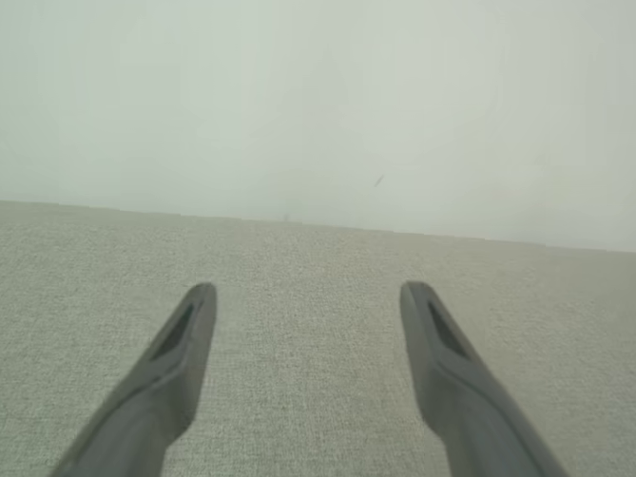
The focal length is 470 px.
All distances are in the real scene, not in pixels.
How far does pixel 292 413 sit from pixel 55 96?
19.80 inches

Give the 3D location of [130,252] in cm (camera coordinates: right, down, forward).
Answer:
(-14.7, 1.1, 35.5)

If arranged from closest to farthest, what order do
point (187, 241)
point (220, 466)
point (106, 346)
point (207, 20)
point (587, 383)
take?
point (220, 466), point (106, 346), point (587, 383), point (187, 241), point (207, 20)

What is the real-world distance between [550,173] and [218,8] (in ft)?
1.675

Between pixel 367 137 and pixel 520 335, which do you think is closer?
pixel 520 335

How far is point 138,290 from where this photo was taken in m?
0.309

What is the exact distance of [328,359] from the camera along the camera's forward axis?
280 mm

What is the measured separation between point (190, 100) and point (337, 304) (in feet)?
1.201

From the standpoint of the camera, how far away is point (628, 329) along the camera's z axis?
385 mm

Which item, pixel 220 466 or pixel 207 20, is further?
pixel 207 20

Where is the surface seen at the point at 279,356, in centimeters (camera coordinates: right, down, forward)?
(-2.3, 7.2, 27.4)

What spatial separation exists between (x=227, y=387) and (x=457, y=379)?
192 millimetres

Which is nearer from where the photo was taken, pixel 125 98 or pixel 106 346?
pixel 106 346

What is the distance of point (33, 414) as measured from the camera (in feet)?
0.685

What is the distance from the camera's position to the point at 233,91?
1.902 feet

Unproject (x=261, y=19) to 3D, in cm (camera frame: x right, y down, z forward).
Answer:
(-6.5, -25.3, 55.2)

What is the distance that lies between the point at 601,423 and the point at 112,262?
0.347 metres

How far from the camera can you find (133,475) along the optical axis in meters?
0.063

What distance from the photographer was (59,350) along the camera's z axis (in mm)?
248

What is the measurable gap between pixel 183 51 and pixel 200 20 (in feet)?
0.130

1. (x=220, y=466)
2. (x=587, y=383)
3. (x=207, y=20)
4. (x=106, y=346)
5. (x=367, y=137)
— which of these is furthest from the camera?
(x=367, y=137)

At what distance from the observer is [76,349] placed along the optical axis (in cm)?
25.1

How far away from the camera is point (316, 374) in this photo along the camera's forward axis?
0.267 metres
